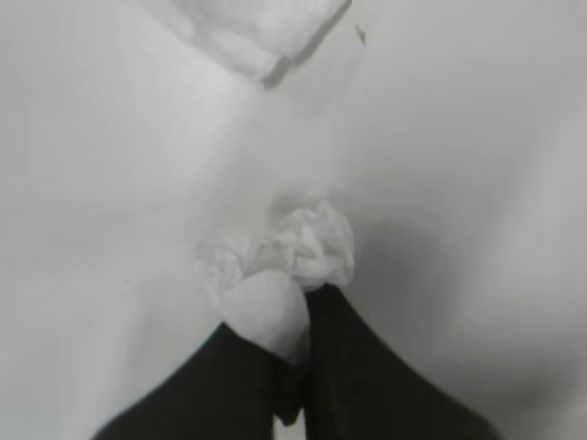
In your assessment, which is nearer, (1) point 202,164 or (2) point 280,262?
(2) point 280,262

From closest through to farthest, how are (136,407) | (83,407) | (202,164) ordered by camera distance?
(136,407) → (202,164) → (83,407)

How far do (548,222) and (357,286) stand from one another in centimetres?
5.8

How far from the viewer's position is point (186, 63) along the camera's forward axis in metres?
0.119

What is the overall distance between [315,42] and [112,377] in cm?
12.3

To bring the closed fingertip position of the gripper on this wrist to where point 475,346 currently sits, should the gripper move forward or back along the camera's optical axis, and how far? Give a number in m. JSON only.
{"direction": "forward", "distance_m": 0.021}

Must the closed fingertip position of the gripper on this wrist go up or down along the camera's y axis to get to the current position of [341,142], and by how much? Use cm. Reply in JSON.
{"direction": "up", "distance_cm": 4.2}

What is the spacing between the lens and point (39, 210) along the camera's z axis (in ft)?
0.436

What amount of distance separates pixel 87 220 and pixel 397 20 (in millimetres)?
103

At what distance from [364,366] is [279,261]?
3.9cm

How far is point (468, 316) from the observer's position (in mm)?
139

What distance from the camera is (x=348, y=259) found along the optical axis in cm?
12.2

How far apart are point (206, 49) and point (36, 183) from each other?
64 millimetres

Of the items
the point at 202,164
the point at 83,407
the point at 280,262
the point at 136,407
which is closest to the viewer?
the point at 136,407

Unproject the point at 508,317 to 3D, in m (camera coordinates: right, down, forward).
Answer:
(0.065, 0.035, 0.139)

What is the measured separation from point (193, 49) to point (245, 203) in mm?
44

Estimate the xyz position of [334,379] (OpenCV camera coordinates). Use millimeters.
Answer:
(6, 27, 68)

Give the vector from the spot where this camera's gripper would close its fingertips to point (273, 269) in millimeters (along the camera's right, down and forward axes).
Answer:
(-4, -9, -12)

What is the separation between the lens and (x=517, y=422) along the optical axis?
150 mm

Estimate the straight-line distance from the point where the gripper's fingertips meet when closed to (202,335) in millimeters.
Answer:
40

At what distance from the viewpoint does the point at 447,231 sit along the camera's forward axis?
0.131 m

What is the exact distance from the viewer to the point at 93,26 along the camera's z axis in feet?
0.382

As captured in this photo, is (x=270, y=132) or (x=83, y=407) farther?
(x=83, y=407)

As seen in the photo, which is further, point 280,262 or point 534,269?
point 534,269

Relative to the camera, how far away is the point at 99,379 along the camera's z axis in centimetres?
15.0

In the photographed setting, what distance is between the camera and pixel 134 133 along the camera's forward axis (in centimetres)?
12.5

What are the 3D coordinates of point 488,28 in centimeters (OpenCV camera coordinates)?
(4.8, -4.4, 11.4)
